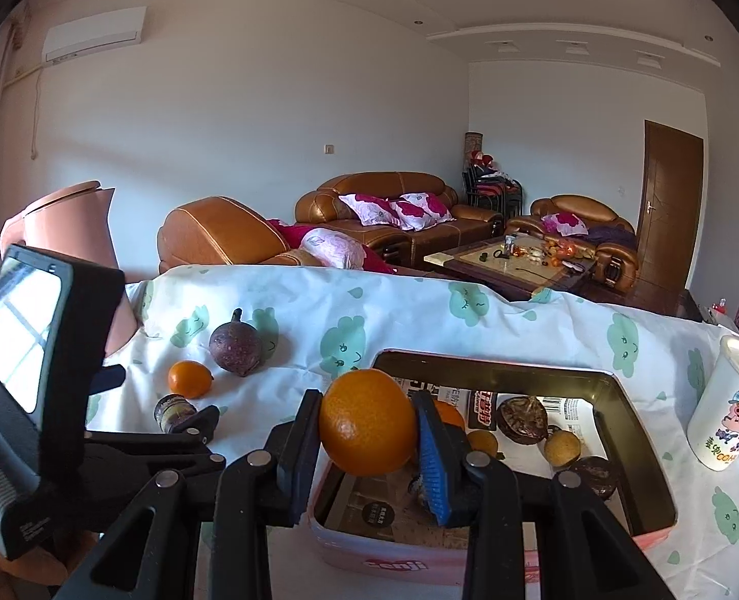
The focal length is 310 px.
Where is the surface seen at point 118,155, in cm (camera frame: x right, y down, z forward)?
(-171.2, -103.1, 146.6)

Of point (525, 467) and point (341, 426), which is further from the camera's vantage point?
point (525, 467)

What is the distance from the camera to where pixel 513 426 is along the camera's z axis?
0.191m

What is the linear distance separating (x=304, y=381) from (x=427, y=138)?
3.948 meters

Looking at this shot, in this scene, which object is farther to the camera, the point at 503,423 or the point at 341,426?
the point at 503,423

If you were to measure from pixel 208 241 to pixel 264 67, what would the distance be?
6.337ft

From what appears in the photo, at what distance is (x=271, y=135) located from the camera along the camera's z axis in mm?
2253

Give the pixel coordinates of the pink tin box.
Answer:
(655, 470)

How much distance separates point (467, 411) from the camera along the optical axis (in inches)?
8.93

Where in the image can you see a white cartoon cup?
(729, 411)

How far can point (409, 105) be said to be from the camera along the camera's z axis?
10.386ft

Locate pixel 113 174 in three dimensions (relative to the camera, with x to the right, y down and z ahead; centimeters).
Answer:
(-174.7, -90.4, 148.6)

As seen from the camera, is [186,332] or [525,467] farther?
[186,332]

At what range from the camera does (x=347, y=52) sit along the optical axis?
240.2 centimetres

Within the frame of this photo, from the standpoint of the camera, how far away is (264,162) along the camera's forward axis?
7.563ft

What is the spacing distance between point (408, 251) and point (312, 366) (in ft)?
6.840

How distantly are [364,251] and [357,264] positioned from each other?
12.5cm

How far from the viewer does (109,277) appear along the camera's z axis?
0.083 meters

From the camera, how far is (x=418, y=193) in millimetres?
3044

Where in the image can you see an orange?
[368, 423]
